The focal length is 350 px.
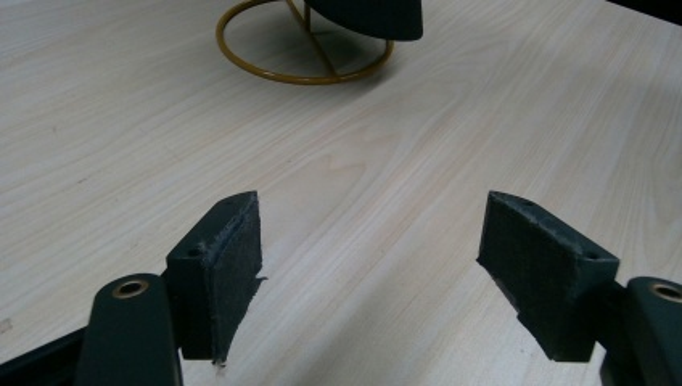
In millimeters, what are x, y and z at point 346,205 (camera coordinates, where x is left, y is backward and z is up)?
(-3, -208, -7)

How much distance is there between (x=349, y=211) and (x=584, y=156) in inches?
7.25

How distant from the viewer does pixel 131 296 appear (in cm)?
6.3

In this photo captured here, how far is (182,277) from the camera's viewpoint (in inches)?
2.63

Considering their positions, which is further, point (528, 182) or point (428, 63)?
point (428, 63)

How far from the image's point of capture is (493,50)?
339 mm

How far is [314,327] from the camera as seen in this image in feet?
0.534

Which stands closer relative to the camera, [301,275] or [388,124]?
[301,275]

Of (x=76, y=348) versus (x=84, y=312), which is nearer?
(x=76, y=348)

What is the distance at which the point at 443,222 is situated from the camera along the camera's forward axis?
0.676 feet

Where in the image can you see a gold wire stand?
(303,50)

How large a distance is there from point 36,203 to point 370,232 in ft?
0.605

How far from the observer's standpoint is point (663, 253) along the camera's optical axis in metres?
0.206

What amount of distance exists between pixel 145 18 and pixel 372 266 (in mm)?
310

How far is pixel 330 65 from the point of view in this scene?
29.4 cm

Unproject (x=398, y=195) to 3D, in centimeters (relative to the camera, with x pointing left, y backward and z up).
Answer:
(-3.5, -21.6, -0.1)

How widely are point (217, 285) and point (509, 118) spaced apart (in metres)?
0.269

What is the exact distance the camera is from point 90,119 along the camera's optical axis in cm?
23.2
